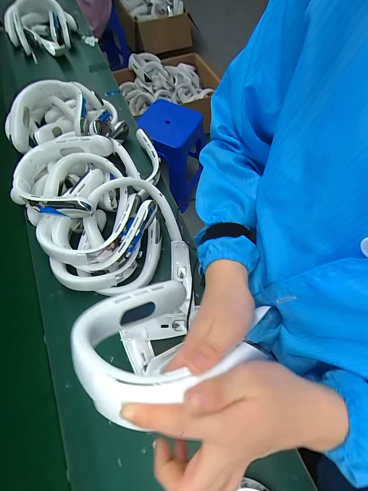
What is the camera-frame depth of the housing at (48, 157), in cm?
54.5
